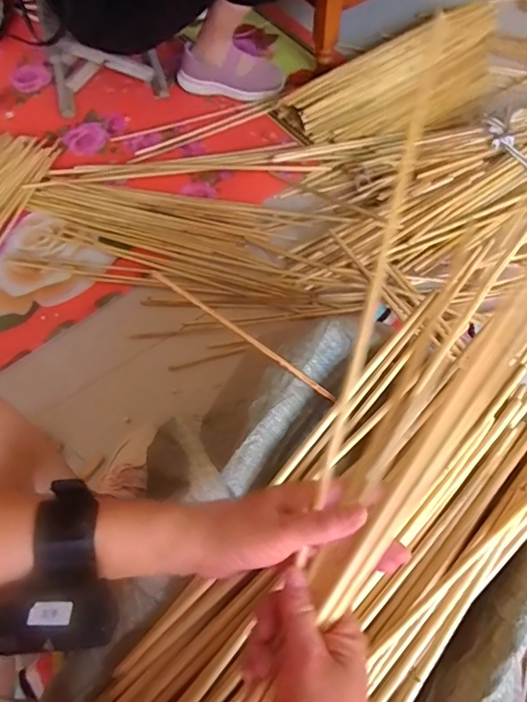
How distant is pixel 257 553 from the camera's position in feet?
0.965

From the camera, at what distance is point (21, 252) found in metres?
0.996

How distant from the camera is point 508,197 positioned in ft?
3.151

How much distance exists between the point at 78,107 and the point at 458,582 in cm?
134.3

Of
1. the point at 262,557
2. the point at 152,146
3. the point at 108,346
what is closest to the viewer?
the point at 262,557

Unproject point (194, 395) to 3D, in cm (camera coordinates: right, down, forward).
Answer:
(-12.5, 8.3, 83.1)

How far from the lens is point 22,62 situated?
4.190 feet

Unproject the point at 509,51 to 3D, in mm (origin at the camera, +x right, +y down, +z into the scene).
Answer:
(589, -715, 1135)

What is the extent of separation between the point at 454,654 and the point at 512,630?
6.1cm

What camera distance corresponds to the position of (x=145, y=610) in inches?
17.45

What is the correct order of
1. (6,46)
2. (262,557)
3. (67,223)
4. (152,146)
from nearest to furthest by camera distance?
1. (262,557)
2. (67,223)
3. (152,146)
4. (6,46)

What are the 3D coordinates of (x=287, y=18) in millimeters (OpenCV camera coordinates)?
(66, -932, 1345)

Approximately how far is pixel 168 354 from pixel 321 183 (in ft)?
1.679

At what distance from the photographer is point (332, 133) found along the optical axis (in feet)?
3.509

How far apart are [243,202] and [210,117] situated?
259 millimetres

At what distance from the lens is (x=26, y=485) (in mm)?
330

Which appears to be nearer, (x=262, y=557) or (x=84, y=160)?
(x=262, y=557)

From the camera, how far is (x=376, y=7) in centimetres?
121.7

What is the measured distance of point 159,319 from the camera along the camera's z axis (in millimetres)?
906

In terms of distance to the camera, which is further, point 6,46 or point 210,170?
point 6,46

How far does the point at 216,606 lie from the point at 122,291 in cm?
66.7

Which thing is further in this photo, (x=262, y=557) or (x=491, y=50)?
(x=491, y=50)

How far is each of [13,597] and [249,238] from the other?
2.670ft
